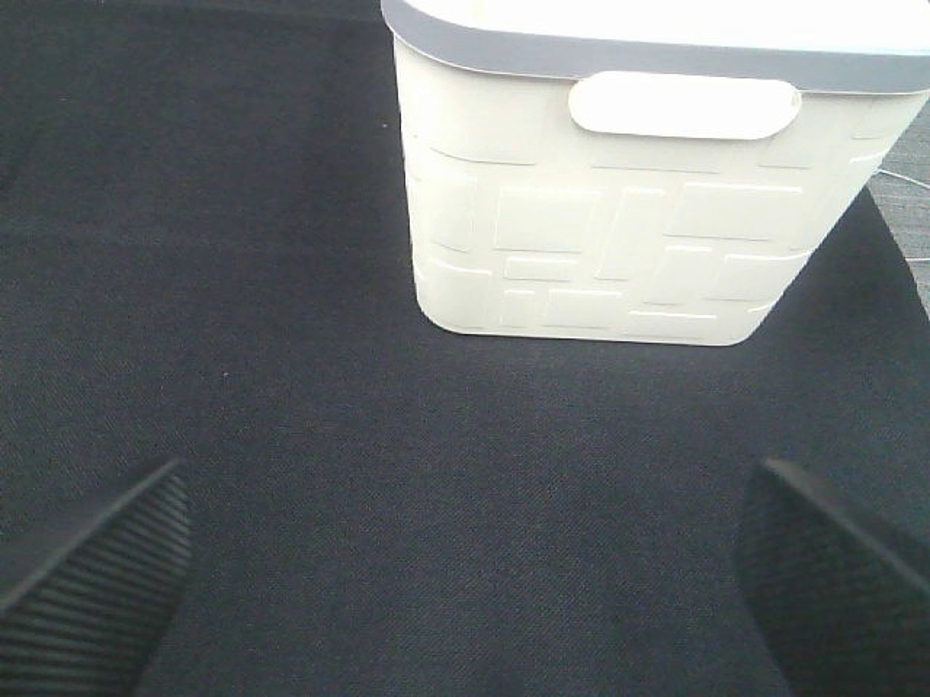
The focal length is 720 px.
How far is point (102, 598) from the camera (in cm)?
8.5
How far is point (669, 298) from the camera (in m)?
0.386
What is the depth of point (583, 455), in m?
0.374
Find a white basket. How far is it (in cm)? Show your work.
Location: (641, 219)
Edges: (406, 172), (874, 172)
Span in the image = 874 - 406 = 468 px
Real span ≈ 20.5 cm
Distance = focal length · real span / span in the image = 720 · 20.5 / 468 = 31.5 cm
